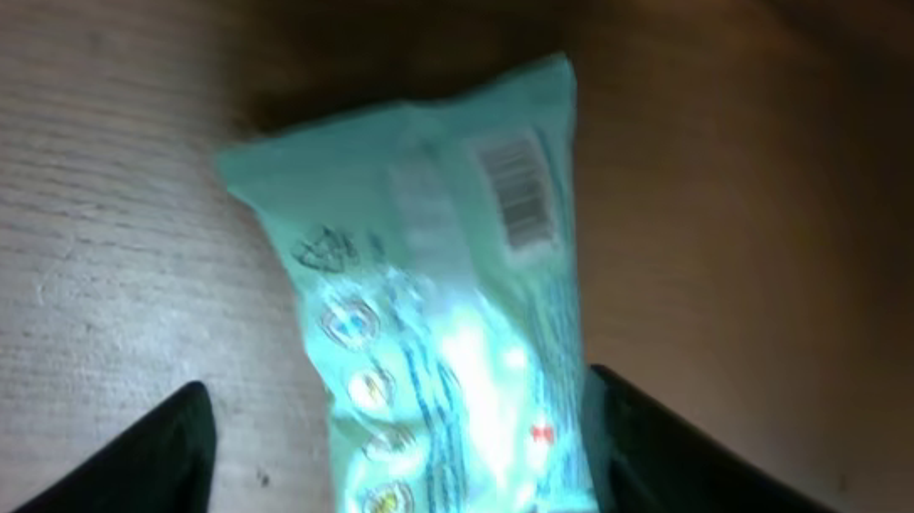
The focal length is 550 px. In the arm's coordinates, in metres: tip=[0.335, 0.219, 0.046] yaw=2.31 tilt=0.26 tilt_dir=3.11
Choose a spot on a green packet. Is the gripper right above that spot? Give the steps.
Green packet: at (409, 199)
Where the gripper would land: (365, 364)
Gap right in the picture ≈ 0.010 m
Gap up in the picture ≈ 0.035 m
Picture right, in the arm's axes = (cos(yaw), sin(yaw)) = (cos(2.31), sin(2.31)) = (-0.674, 0.739)
Picture up, in the arm's axes = (-sin(yaw), cos(yaw)) = (-0.739, -0.674)
Move = gap right · picture right + gap up · picture up = 0.010 · (-0.674, 0.739) + 0.035 · (-0.739, -0.674) = (-0.033, -0.016) m
New position = tip + move = (0.335, 0.219) + (-0.033, -0.016) = (0.302, 0.203) m
Length of the move = √((-0.033)² + (-0.016)²) = 0.037 m
Lined up (within 0.02 m)? 0.037 ≥ 0.02, so no
